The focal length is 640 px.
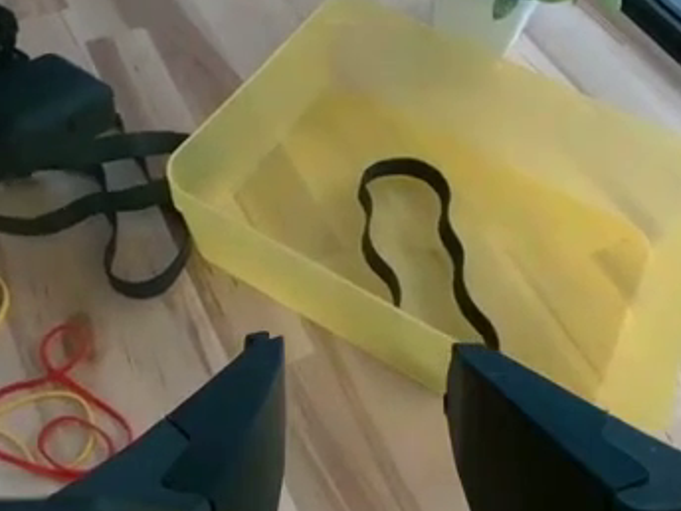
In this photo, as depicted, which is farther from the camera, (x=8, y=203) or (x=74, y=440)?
(x=8, y=203)

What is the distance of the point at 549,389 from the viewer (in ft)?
0.278

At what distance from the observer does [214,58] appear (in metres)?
0.455

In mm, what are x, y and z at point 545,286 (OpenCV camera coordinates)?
(120, 18, 385)

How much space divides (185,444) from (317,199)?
13.21 inches

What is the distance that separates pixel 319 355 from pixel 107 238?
5.49 inches

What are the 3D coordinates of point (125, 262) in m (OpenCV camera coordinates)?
(-0.121, 0.004, 0.359)

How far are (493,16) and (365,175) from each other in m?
0.125

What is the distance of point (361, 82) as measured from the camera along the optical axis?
0.447 metres

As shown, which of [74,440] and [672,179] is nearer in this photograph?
[74,440]

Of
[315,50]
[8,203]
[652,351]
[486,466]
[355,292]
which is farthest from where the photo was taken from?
[315,50]

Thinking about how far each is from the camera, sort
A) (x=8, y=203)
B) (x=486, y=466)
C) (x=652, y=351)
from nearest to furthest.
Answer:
(x=486, y=466)
(x=652, y=351)
(x=8, y=203)

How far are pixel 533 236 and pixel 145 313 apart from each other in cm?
23.5

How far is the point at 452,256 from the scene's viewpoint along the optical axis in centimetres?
38.6

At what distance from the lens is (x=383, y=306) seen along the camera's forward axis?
0.290 metres

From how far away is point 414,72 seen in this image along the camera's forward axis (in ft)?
1.438

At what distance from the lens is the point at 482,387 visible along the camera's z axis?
3.47 inches

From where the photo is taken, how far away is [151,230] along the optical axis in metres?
0.372

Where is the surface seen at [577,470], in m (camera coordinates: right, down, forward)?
(0.023, 0.021, 0.065)

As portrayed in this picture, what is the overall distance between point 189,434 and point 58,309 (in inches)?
11.83

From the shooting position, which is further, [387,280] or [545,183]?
[545,183]

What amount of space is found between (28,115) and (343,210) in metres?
0.184

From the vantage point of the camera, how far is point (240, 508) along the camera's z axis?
6.9cm
